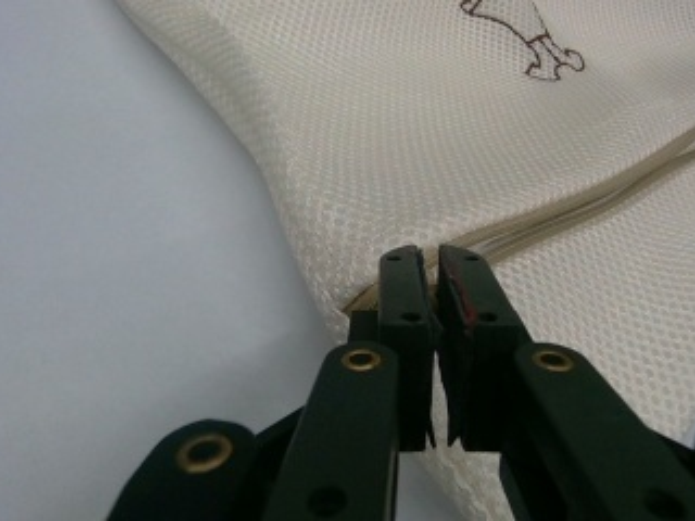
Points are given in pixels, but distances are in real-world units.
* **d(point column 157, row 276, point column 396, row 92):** 130 millimetres
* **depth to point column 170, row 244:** 167 millimetres
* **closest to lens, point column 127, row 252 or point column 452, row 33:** point column 127, row 252
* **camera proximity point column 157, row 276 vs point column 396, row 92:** point column 157, row 276
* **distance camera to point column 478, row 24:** 247 millimetres
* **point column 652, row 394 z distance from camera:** 152 millimetres
